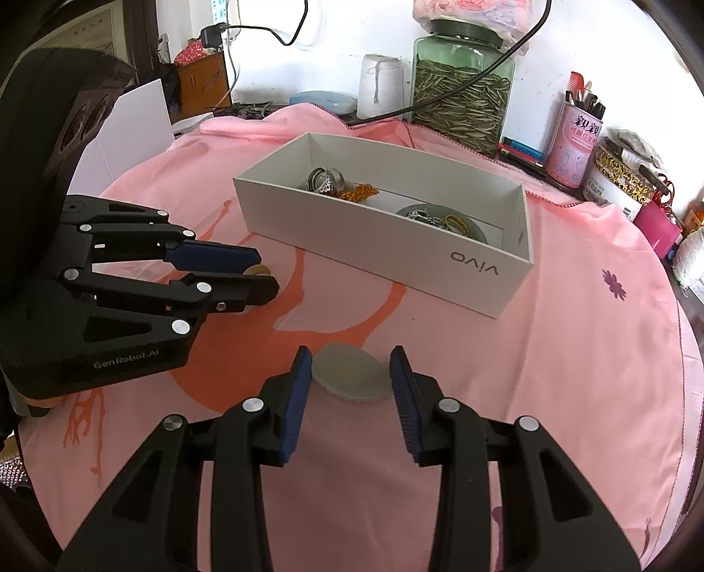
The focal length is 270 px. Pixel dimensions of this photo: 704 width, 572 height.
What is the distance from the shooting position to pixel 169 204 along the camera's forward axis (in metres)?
0.228

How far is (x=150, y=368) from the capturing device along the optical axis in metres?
0.077

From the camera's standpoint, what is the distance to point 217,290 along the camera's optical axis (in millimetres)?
117

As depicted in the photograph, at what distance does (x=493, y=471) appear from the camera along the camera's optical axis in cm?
9.0

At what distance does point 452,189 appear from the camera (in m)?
0.190

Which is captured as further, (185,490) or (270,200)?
(270,200)

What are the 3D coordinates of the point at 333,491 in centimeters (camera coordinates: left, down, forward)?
(0.7, 8.4, 8.9)

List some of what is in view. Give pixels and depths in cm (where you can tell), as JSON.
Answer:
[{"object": "pale green jade disc", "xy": [351, 379], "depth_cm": 12.2}, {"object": "white card", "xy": [128, 132]}, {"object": "white vivo box", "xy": [387, 251], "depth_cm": 14.5}]

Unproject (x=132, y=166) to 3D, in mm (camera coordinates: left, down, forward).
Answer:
(302, -168, 256)

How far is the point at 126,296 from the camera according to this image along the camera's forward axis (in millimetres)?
78

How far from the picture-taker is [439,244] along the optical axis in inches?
4.96

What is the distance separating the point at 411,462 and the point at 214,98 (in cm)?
218.5

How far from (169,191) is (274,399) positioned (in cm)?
28.9

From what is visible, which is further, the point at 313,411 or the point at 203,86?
the point at 203,86

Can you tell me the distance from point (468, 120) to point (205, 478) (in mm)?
367

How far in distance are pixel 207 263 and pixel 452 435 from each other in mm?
145

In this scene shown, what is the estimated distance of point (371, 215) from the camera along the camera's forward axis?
0.435 feet

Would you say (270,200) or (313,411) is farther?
(270,200)
